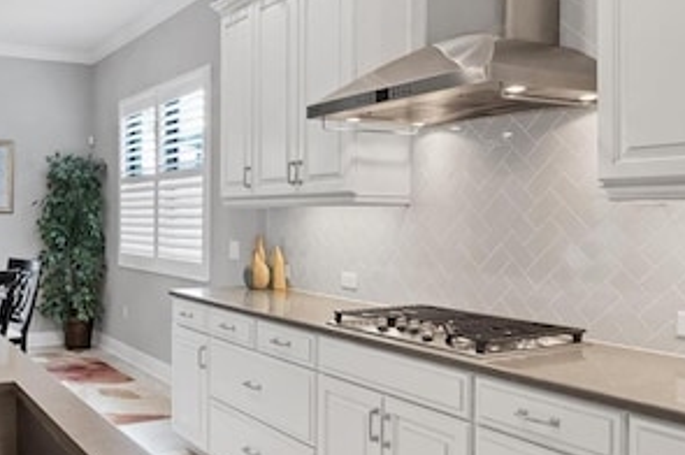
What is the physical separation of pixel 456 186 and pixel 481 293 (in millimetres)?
465

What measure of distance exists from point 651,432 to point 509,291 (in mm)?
1150

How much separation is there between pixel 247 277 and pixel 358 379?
63.4 inches

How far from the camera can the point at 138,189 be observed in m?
6.05

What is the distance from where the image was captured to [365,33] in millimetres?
3232

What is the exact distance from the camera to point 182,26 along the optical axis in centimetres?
539

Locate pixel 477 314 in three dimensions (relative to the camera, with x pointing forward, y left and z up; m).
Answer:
(3.13, -0.52, -0.35)

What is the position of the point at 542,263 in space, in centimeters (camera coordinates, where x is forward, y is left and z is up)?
(291, -72, -13)

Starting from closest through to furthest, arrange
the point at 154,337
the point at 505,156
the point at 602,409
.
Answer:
the point at 602,409
the point at 505,156
the point at 154,337

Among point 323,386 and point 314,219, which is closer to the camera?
point 323,386

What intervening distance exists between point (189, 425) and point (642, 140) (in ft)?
8.93

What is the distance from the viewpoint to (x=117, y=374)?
18.6ft

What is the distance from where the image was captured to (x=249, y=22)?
3902mm

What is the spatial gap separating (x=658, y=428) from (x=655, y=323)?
2.42 feet

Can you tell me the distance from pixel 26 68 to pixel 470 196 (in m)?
5.16

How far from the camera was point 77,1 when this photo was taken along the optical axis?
17.4ft

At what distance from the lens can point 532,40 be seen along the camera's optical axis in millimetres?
2737

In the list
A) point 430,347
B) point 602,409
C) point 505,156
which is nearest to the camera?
point 602,409

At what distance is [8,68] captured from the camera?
21.3 ft

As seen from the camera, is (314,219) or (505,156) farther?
(314,219)

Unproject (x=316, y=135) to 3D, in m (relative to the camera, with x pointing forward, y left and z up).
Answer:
(3.45, 0.14, 0.43)

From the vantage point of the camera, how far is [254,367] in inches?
132
